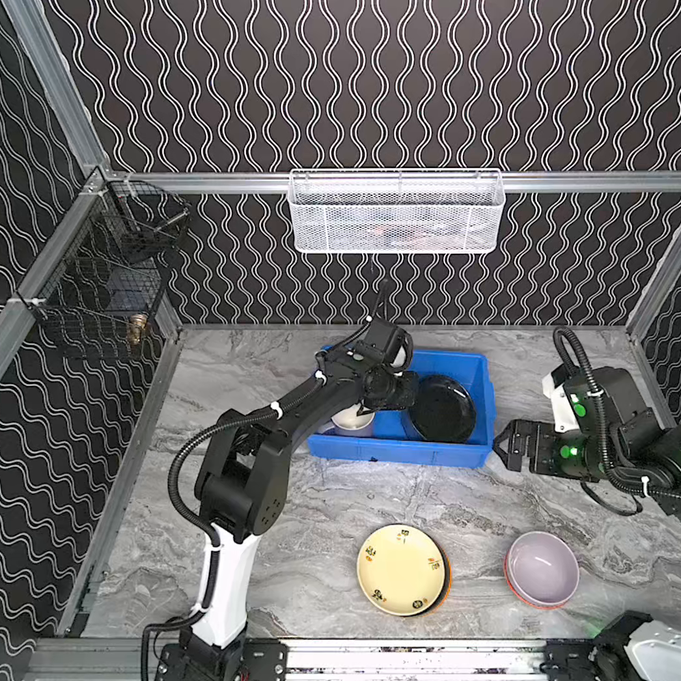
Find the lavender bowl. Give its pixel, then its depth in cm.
(542, 569), 83.1 cm
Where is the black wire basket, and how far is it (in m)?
(101, 297), 0.952 m
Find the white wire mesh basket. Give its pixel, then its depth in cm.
(455, 218), 96.3 cm
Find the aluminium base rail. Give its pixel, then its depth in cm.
(276, 672), 75.1 cm
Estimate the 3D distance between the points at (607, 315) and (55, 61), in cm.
124.5
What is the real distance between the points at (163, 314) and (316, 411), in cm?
77.0
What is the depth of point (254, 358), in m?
1.17
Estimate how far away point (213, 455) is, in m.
0.56
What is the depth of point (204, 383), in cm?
112.8
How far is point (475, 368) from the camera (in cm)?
105.3
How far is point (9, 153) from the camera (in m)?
0.72
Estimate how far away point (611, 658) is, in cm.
66.3
